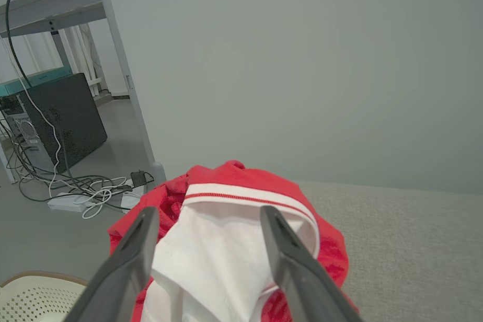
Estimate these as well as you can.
Estimate the black computer tower at (60,96)'s real width, not how big it looks in the image. Answer: approximately 41.0cm
Let me know the depth of the black computer tower at (60,96). Answer: approximately 119.2cm
